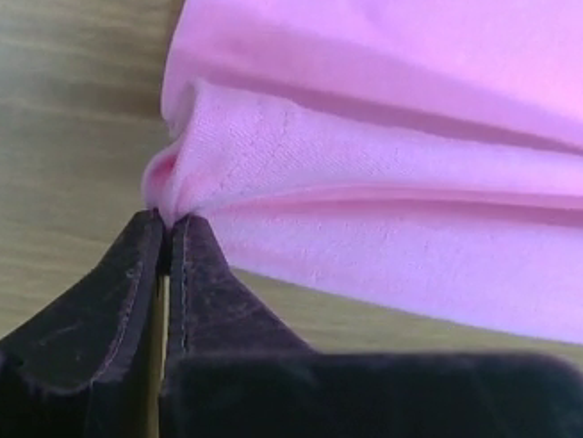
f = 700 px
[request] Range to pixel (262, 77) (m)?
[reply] About 0.185 m
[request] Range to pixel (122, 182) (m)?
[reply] About 0.193 m
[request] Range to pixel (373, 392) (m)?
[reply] About 0.034 m
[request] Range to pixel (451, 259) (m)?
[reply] About 0.222 m
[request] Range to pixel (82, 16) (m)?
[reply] About 0.168 m
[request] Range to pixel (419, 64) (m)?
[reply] About 0.191 m
